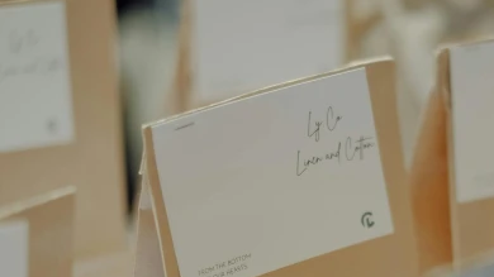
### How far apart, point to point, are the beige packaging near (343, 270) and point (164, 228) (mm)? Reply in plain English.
A string stretched from the beige packaging near (343, 270) to point (164, 228) would measure 122 millimeters.

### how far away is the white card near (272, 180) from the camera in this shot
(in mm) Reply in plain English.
Along the camera's viewing axis, the white card near (272, 180) is 844 millimeters out.

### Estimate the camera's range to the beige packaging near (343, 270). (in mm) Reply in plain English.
The beige packaging near (343, 270) sits 891 millimeters from the camera.

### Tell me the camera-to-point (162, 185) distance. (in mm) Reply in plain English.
The camera sees point (162, 185) at a depth of 807 millimeters.

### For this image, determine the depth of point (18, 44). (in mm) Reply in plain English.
From the viewpoint of this photo, point (18, 44) is 998 millimeters away.

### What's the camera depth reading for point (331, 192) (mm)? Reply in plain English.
Point (331, 192) appears at a camera distance of 867 millimeters.

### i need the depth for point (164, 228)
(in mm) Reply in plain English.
The estimated depth of point (164, 228) from the camera is 809 millimeters.

